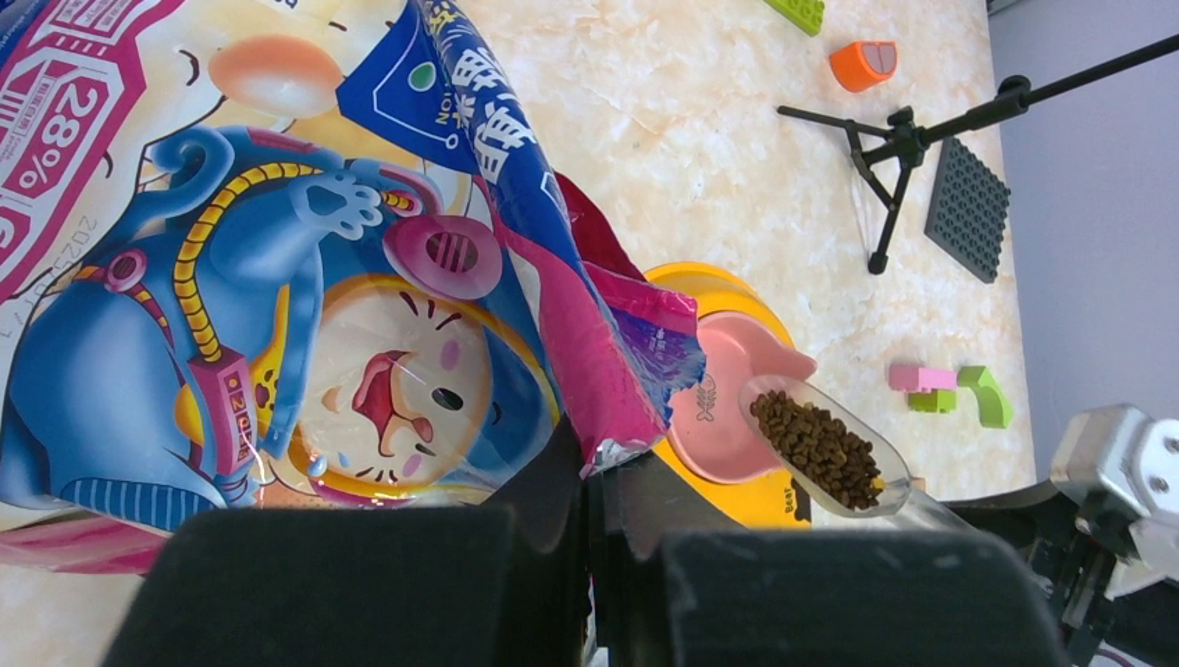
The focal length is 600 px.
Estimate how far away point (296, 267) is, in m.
0.146
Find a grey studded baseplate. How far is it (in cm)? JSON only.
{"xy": [972, 195], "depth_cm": 69.4}
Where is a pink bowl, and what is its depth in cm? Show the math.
Location: (722, 450)
Opposite edges: (709, 480), (764, 326)
Size in pixels = sqrt((764 - 709)^2 + (480 - 326)^2) = 164 px
True size: about 12.7 cm
Distance = focal length * true size / size in pixels = 600 * 12.7 / 164 = 46.5 cm
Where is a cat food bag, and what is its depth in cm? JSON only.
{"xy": [317, 323], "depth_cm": 14.7}
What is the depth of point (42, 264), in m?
0.134
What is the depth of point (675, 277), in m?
0.477
